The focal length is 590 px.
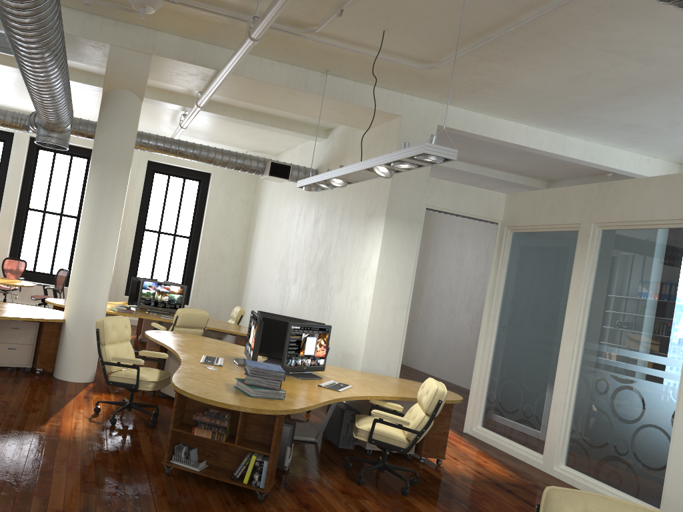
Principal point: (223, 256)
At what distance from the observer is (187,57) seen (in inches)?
288

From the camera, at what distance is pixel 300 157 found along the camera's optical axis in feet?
38.8

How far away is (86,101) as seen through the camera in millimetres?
11448

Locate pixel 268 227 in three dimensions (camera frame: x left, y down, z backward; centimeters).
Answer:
(-100, -63, -1313)

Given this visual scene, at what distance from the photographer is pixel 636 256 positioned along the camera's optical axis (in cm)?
630

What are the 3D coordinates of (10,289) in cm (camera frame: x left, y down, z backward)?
(421, 65, -1170)

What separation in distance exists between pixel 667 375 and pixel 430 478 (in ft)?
8.19

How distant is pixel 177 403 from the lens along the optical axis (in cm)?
478

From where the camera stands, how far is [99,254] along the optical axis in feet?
24.3

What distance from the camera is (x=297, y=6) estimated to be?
5956 millimetres

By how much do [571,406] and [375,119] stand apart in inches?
172

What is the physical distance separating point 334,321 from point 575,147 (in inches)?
169

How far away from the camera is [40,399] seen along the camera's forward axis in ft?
20.7

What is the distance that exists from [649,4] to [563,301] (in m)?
3.53

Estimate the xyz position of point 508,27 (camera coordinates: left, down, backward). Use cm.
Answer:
(-273, -218, -565)

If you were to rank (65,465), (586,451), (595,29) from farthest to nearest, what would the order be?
(586,451) → (595,29) → (65,465)

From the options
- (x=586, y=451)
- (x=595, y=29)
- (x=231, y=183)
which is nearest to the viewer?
(x=595, y=29)

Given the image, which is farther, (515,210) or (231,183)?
(231,183)

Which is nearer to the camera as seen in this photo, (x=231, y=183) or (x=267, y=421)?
(x=267, y=421)

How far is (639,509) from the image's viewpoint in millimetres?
2511

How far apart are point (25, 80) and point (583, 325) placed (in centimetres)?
691

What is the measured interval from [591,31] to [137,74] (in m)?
4.82

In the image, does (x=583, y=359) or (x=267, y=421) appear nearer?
(x=267, y=421)
